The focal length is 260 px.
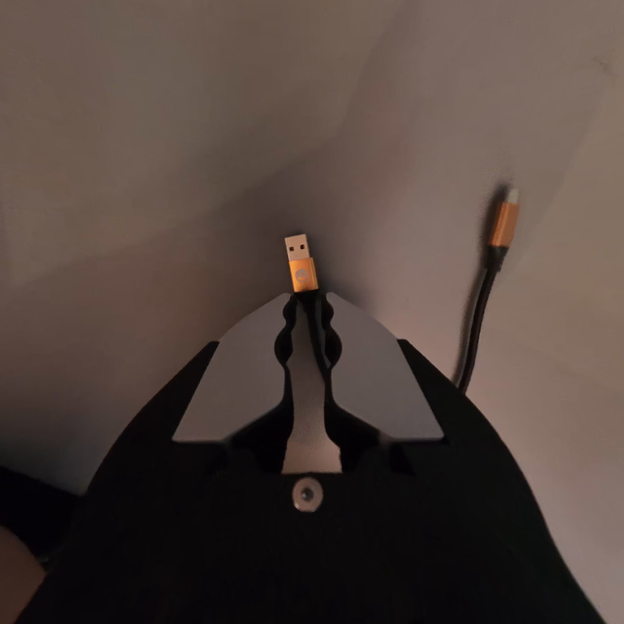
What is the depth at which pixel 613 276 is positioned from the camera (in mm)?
137

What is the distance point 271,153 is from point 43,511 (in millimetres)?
268

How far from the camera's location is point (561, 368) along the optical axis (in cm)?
14.8

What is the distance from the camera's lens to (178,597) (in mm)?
39

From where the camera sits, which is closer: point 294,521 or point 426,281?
point 294,521

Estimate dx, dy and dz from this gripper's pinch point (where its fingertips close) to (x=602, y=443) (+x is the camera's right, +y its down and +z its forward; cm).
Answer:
(17.2, 8.4, 0.9)

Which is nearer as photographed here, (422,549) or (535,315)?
(422,549)

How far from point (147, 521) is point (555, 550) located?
7.3 centimetres

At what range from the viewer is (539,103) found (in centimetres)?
12.5

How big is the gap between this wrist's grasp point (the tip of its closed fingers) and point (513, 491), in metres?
0.110

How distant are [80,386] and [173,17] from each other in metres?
0.211

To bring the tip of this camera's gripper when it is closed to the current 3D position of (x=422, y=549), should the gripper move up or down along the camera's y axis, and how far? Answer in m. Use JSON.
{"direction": "down", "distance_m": 0.046}

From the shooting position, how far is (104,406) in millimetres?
169

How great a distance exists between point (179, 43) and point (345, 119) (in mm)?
90

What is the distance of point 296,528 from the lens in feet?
0.150

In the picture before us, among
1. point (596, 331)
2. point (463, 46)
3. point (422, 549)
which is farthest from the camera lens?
point (596, 331)

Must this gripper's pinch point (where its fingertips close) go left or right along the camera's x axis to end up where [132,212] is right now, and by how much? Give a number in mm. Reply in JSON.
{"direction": "left", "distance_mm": 98}

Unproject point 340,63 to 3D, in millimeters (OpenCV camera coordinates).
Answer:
(14, -120, 127)

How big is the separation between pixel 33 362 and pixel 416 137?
26.1cm

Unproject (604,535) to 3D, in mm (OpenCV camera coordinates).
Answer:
(183, 140, 164)

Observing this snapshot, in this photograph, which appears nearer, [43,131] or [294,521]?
[294,521]

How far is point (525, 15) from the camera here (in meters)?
0.119

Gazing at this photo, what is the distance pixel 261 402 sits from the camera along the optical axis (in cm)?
7.3

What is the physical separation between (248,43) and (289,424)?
17.3 cm

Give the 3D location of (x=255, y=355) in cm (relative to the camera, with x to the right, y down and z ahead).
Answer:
(-1.9, 1.5, 9.0)

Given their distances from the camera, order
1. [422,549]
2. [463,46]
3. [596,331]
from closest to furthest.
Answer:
[422,549] → [463,46] → [596,331]

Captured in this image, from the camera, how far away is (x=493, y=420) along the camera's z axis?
6.13 inches
